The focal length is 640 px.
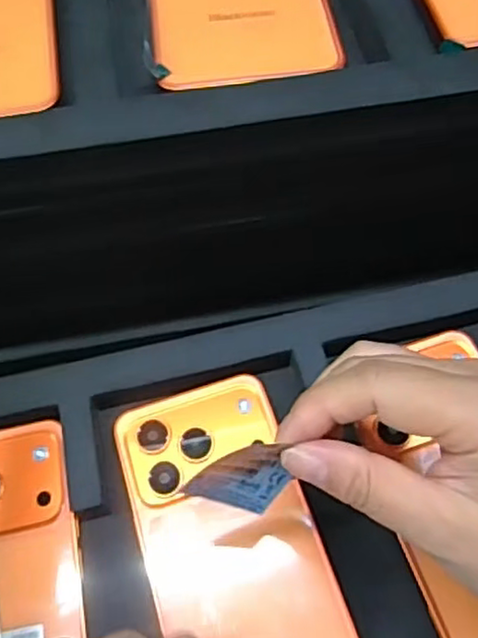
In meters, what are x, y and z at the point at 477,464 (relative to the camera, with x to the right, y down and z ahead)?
(0.071, 0.042, 0.200)

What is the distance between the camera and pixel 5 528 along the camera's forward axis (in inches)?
11.62

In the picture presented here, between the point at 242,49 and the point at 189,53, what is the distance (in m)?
0.022

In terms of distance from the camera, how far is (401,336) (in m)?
0.341

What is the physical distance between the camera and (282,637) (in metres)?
0.280

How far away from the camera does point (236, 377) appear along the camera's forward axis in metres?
0.324

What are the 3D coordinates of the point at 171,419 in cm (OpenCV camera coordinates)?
(-3.3, 4.6, 31.0)

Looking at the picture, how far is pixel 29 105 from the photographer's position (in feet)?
0.755

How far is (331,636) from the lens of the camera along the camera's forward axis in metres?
0.279

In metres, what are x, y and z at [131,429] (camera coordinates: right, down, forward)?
(-0.052, 0.051, 0.309)

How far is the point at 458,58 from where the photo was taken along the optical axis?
238 mm

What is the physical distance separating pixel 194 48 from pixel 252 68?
2.6 centimetres

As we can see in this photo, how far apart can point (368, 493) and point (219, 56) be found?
171 millimetres

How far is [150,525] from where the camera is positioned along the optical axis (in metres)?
0.295

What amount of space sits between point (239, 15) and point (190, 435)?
0.626ft

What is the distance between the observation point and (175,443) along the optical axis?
30.7 cm
